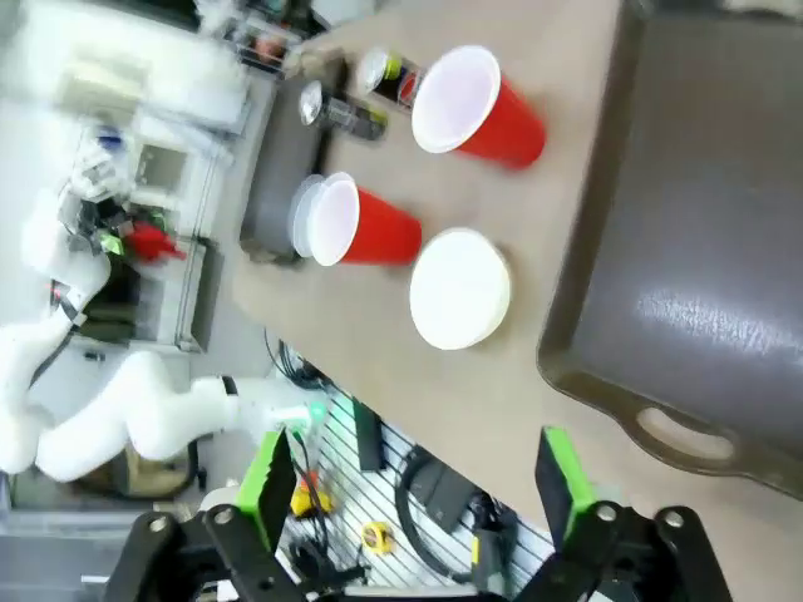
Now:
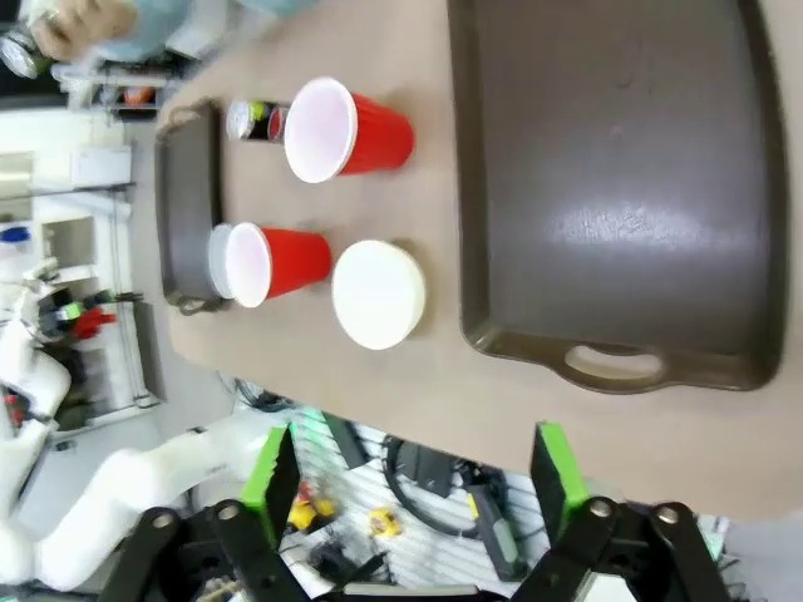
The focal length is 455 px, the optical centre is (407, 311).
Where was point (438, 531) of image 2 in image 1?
[429, 566]
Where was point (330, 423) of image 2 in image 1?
[358, 419]
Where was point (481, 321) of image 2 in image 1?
[559, 350]
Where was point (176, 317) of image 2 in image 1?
[244, 264]
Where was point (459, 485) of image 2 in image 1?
[469, 526]
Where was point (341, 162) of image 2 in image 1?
[467, 134]
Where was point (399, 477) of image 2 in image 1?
[409, 497]
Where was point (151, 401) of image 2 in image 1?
[191, 347]
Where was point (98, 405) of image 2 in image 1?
[139, 330]
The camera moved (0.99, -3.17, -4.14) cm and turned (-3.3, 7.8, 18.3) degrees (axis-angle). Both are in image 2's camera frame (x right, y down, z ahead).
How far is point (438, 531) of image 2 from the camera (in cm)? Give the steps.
Same point in image 1: (429, 566)
Lens distortion: too large to triangulate
Estimated depth ≈ 72.8 cm
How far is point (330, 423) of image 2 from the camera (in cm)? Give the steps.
Same point in image 1: (358, 419)
Lens distortion: small
With the camera's turn undone = (358, 419) rotated by (3.3, -7.8, -18.3) degrees = (329, 414)
Shift in y = 414 - 423 = -9 px, too small to triangulate
Estimated depth ≈ 83.8 cm
